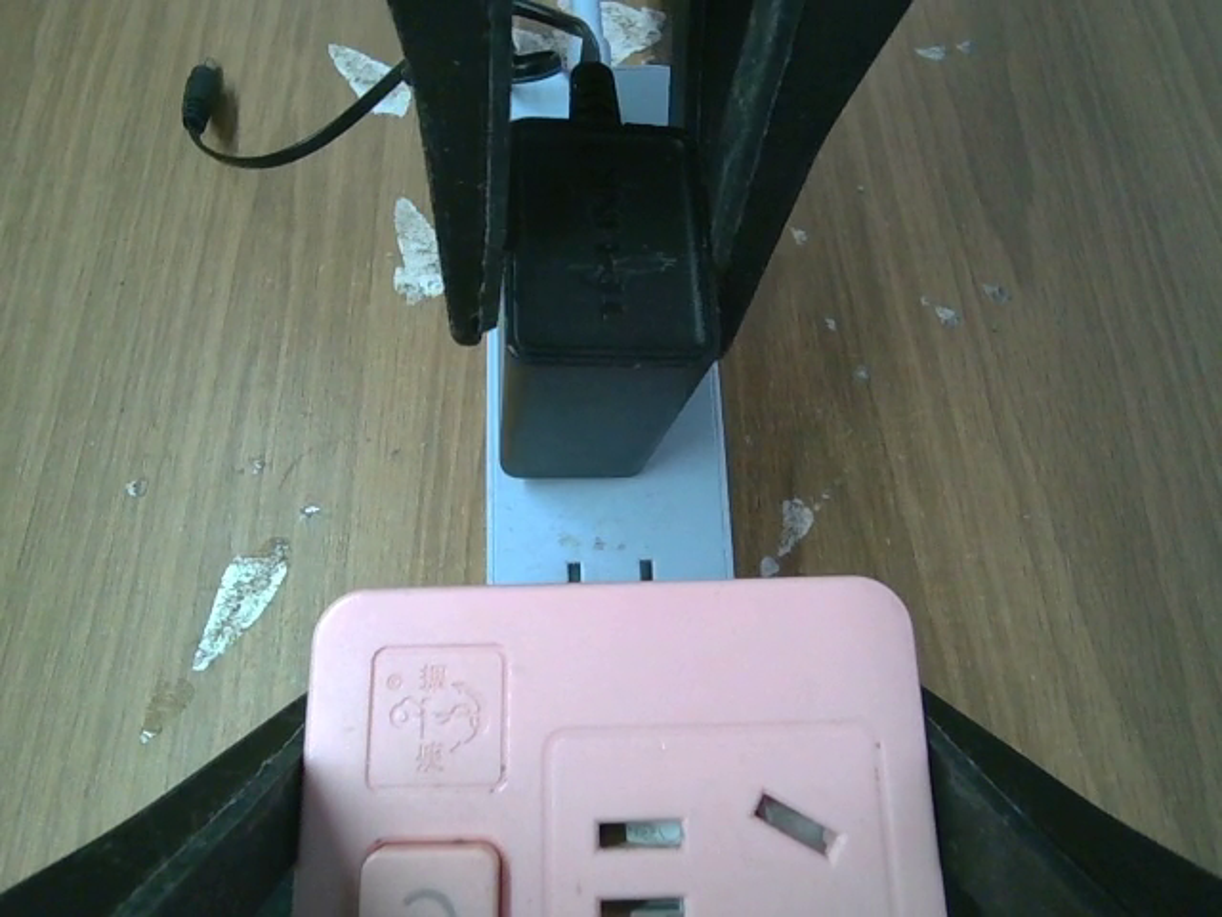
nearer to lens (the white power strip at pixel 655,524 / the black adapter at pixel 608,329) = black adapter
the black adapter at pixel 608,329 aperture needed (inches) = 1
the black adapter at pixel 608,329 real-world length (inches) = 2
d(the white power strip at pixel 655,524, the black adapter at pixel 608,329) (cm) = 5
